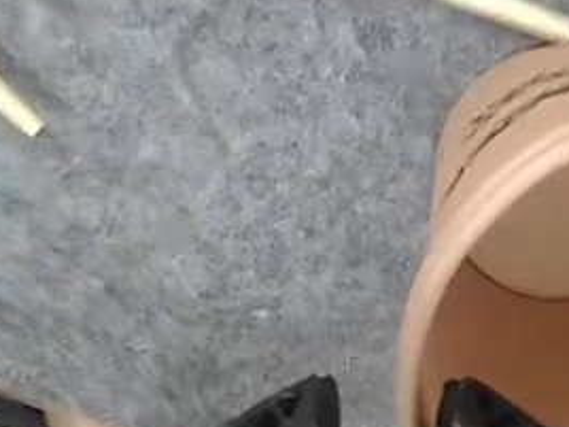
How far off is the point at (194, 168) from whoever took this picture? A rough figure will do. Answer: 21 cm
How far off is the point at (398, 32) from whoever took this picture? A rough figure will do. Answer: 19 cm
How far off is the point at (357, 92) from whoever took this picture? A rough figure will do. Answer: 20 cm
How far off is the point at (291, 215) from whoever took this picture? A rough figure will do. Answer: 21 cm
